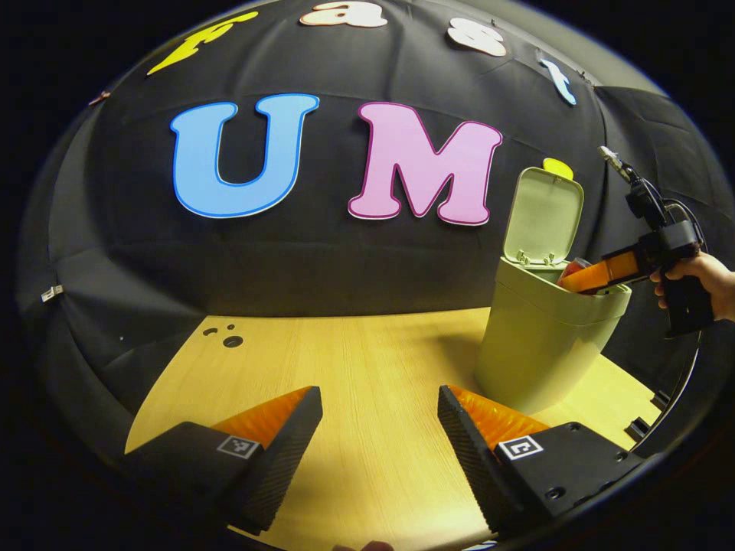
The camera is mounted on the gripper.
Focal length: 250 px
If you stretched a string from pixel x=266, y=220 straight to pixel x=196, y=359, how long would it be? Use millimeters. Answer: ~398 millimeters
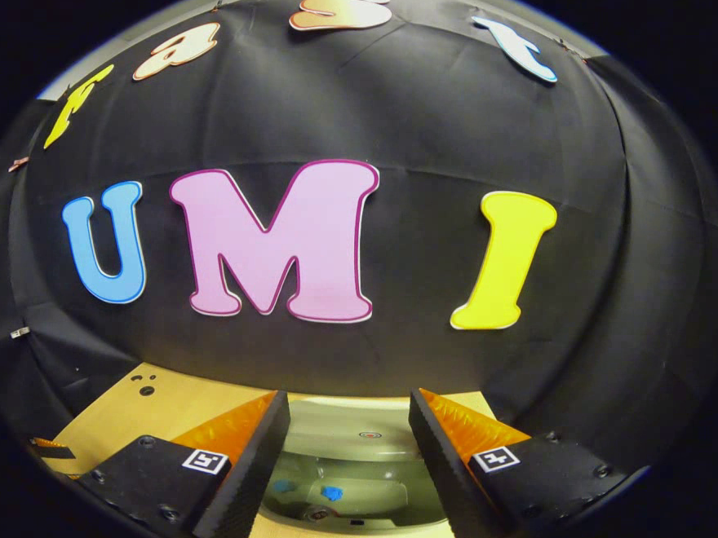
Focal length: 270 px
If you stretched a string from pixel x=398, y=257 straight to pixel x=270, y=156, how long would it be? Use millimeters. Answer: ~268 millimeters
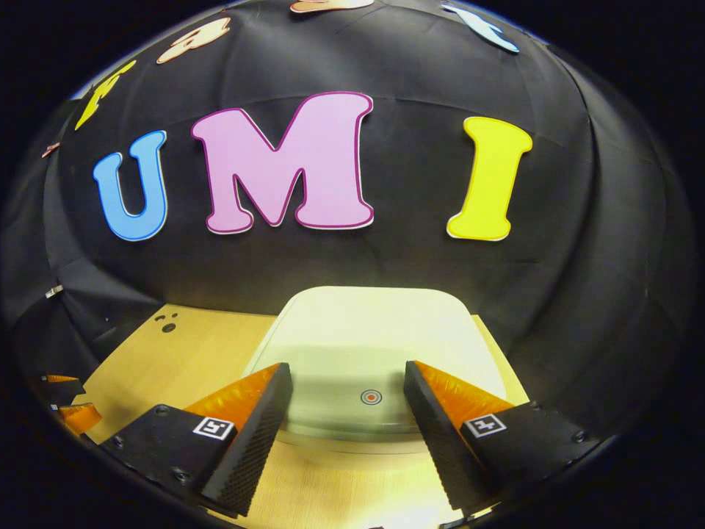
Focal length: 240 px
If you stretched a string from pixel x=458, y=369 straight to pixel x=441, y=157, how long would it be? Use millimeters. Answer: ~381 millimeters
